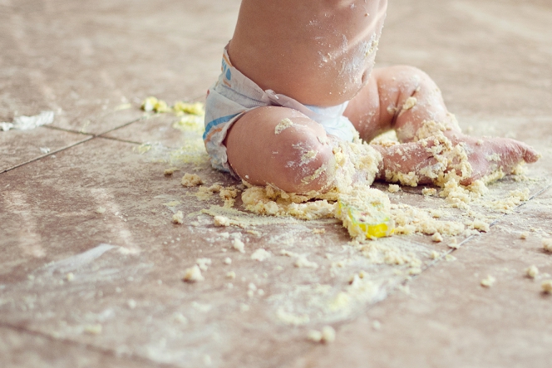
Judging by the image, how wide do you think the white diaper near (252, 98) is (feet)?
0.5
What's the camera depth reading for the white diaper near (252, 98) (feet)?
4.0
